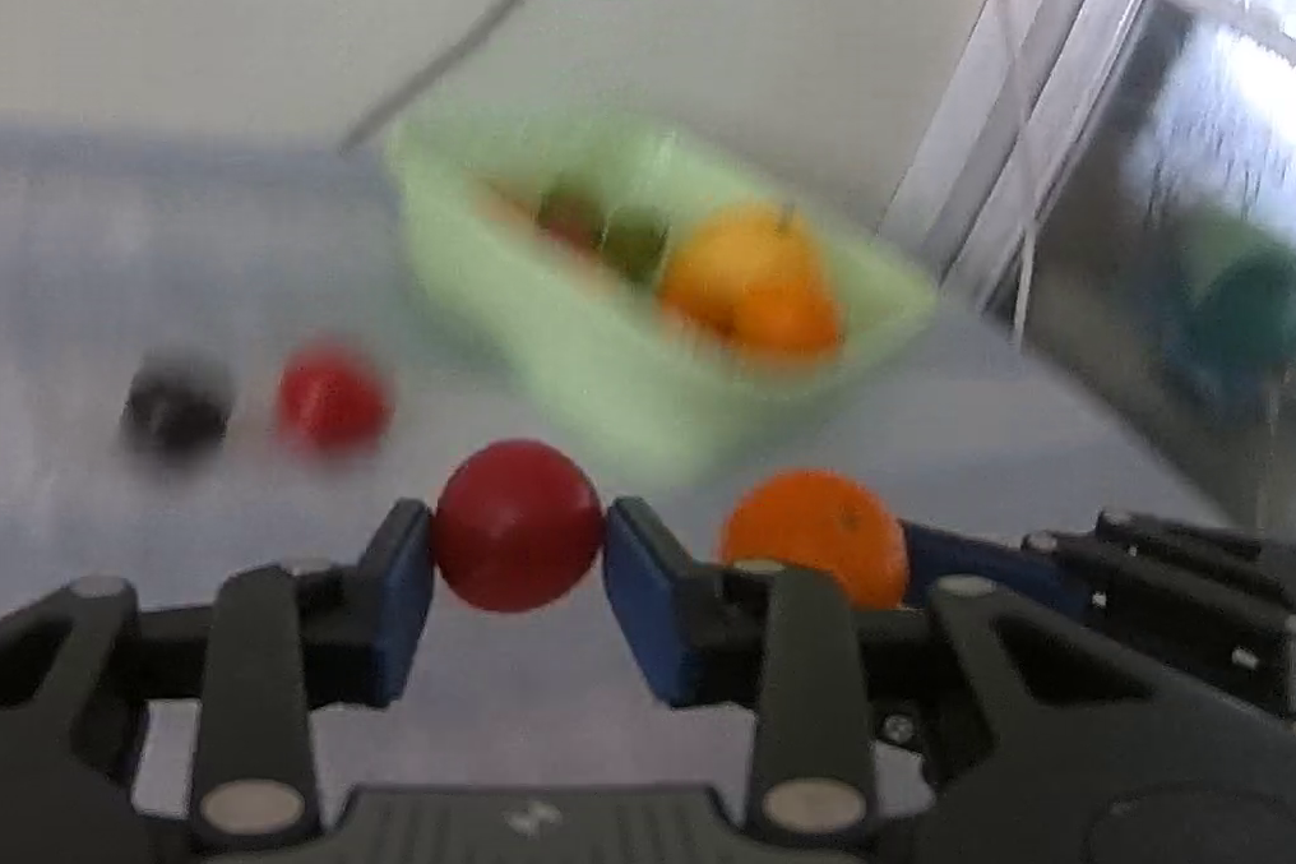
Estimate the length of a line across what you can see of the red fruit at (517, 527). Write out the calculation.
Actual span ≈ 2.9 cm
Edge pixels: (517, 440), (517, 613)
Span in pixels = 613 - 440 = 173 px
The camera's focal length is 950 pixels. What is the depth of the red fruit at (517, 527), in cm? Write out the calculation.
Depth = focal length × actual span / span in pixels = 950 × 2.9 / 173 = 15.9 cm
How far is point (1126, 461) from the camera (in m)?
0.405
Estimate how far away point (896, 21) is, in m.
0.570
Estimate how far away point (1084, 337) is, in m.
0.605
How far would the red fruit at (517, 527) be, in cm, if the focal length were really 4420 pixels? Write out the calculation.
Depth = focal length × actual span / span in pixels = 4420 × 2.9 / 173 = 74.1 cm
